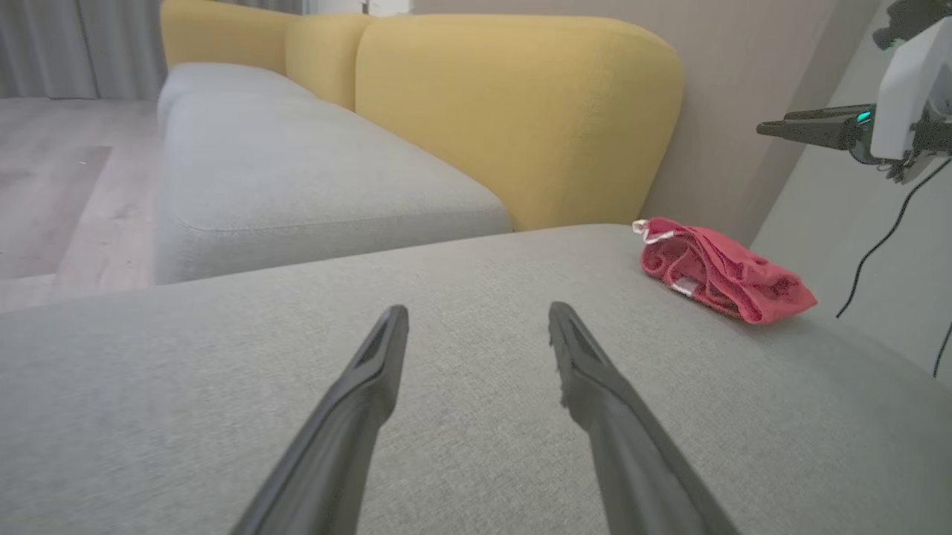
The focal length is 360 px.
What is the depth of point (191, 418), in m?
0.17
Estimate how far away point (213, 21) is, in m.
1.96
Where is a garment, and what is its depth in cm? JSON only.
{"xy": [705, 266], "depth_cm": 36.8}
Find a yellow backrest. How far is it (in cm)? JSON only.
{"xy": [533, 99], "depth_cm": 68.8}
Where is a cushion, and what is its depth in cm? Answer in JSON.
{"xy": [166, 380], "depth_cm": 19.1}
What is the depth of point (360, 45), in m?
1.30
